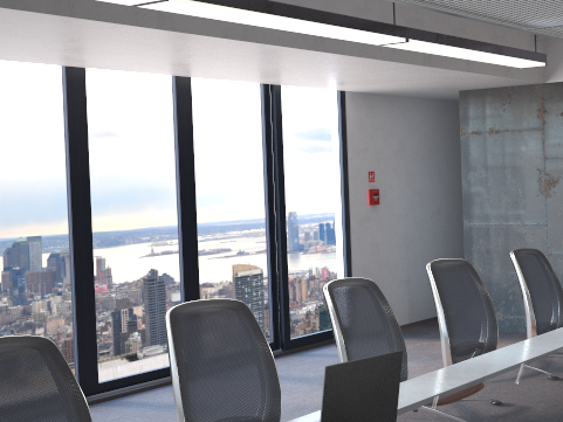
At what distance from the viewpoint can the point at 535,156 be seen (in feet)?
33.8

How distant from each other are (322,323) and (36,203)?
141 inches

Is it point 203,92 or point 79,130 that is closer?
point 79,130

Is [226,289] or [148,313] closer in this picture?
[148,313]

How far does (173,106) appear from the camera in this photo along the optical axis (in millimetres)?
8934

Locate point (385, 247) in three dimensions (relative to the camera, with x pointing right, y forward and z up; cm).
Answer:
(113, 1125, -40)

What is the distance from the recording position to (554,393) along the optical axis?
4.06m

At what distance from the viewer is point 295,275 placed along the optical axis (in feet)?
33.1

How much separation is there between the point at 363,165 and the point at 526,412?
728 centimetres

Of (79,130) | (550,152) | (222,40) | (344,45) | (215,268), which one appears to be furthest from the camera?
(550,152)

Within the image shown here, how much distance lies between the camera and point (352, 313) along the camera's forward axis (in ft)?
15.6

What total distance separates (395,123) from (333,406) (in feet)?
27.1

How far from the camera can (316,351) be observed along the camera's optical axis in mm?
10021

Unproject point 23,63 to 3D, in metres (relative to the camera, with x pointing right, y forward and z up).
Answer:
(-1.85, 7.77, 1.07)

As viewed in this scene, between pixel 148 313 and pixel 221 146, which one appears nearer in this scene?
pixel 148 313

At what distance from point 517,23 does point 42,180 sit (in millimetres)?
4343

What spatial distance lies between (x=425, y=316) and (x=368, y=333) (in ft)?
23.8

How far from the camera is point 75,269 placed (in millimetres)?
8092

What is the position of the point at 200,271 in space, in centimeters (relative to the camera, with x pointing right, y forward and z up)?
(-69, 916, -53)

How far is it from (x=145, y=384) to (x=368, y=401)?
209 inches

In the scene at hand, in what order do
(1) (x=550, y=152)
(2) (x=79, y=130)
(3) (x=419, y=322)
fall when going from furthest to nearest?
(3) (x=419, y=322) > (1) (x=550, y=152) > (2) (x=79, y=130)

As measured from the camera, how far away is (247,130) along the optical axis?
31.7 ft

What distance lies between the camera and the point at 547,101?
401 inches
